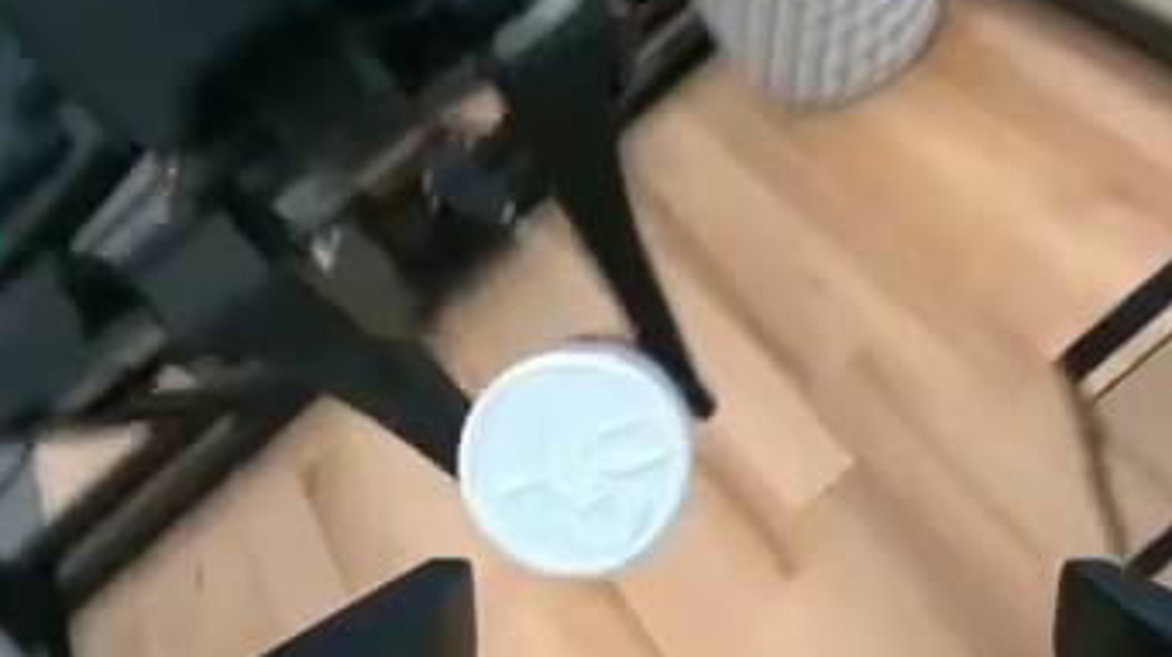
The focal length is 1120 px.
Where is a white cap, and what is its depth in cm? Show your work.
Position in the image: (579, 448)
Edges: (458, 460), (689, 460)
Size in pixels = 689 − 458 = 231 px
Real size ≈ 3.8 cm
Distance from the camera = focal length × real size ÷ size in pixels = 1120 × 3.8 ÷ 231 = 18.4 cm
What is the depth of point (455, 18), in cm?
20.3
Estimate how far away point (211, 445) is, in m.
0.753
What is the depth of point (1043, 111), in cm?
60.1
